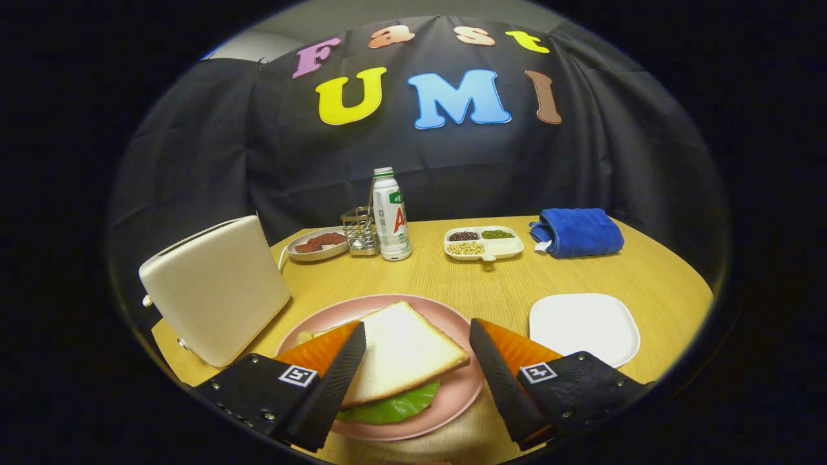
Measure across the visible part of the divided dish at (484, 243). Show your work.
Actual size ≈ 17.2 cm
Opposite edges: (443, 243), (523, 243)
Size in pixels = 523 − 443 = 80 px
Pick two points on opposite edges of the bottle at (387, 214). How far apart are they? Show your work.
Actual size ≈ 6.3 cm
Opposite edges: (374, 217), (405, 212)
Size in pixels = √((405 − 374)² + (217 − 212)²) = 31 px
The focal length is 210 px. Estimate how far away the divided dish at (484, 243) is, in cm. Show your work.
Distance from the camera = focal length × actual size / size in pixels = 210 × 17.2 / 80 = 45.1 cm
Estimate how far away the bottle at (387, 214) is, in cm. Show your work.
Distance from the camera = focal length × actual size / size in pixels = 210 × 6.3 / 31 = 42.7 cm
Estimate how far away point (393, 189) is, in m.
0.392
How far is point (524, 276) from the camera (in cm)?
31.8
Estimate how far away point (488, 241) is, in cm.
43.9
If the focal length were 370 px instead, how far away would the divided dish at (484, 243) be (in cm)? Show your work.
Distance from the camera = focal length × actual size / size in pixels = 370 × 17.2 / 80 = 79.5 cm
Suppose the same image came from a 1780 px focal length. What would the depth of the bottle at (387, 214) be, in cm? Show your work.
Distance from the camera = focal length × actual size / size in pixels = 1780 × 6.3 / 31 = 361.7 cm
